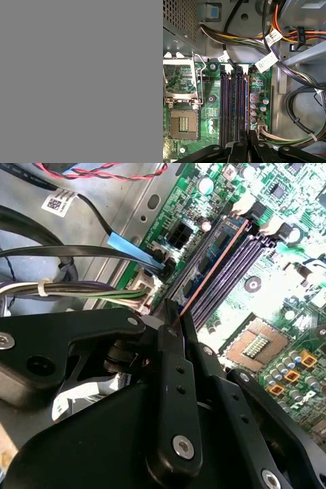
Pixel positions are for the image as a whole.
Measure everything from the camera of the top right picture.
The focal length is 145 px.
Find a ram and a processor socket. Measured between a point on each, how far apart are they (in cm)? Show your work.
Ram: at (247, 106), depth ≈ 19.0 cm
Processor socket: at (182, 124), depth ≈ 20.0 cm
Offset in the image plane ≈ 9.3 cm
Depth offset = 20.0 - 19.0 = 1.0 cm
Distance = sqrt(offset in the image plane^2 + depth offset^2) = sqrt(9.3^2 + 1.0^2) = 9.4 cm
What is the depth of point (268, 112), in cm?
19.6
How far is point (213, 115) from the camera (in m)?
0.198
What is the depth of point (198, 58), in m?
0.198
